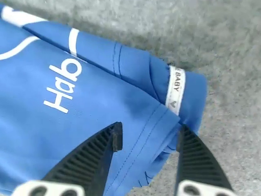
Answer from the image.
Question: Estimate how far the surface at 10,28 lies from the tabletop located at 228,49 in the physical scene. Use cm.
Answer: 15

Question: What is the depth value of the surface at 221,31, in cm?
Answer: 13

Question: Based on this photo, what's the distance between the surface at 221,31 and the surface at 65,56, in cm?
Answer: 11

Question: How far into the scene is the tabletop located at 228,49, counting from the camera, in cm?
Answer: 14

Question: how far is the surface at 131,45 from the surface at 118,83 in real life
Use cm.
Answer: 4

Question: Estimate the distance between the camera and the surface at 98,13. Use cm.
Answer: 13

